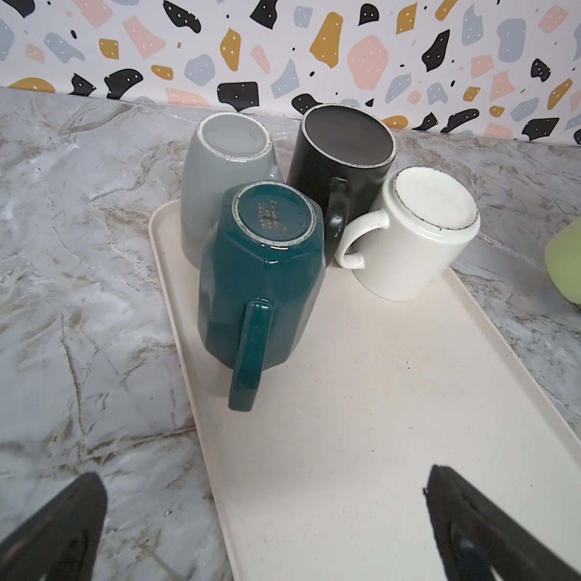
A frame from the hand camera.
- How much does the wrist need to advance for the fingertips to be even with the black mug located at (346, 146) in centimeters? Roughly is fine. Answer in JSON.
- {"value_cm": 21}
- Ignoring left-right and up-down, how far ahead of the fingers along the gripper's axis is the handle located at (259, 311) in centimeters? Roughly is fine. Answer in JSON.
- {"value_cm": 9}
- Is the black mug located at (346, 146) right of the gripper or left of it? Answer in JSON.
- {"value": "right"}
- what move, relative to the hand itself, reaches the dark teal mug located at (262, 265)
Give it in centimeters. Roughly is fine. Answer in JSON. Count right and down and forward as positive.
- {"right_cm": 0, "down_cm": -3, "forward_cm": 9}
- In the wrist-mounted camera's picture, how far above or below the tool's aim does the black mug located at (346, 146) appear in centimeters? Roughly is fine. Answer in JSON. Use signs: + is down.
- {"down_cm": -8}
